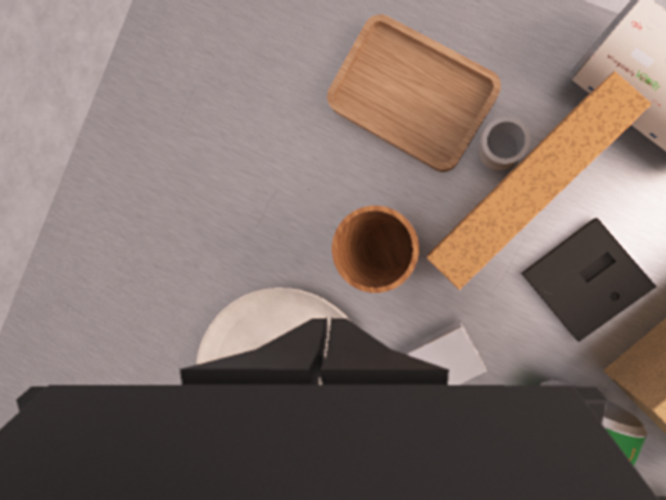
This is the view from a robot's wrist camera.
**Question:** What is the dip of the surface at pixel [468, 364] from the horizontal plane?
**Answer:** 0 degrees

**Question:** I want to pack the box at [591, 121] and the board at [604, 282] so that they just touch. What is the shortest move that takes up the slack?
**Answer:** 3.6cm

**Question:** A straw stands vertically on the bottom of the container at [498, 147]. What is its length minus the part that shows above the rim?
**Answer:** 3.3cm

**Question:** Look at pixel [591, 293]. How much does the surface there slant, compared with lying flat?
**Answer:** 0 degrees

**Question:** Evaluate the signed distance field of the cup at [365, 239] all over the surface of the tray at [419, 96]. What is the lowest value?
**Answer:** 5.1cm

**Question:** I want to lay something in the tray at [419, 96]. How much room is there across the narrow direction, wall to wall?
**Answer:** 7.6cm

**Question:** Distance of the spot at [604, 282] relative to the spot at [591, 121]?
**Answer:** 14.1cm

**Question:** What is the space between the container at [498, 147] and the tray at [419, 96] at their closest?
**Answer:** 0.6cm

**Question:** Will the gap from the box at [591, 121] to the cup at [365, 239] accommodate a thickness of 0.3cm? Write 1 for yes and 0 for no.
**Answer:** 1

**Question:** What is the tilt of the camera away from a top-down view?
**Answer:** 13 degrees

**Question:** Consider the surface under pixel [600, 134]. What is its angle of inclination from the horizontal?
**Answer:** 0 degrees

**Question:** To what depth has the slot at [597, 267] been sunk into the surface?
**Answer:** 0.6cm

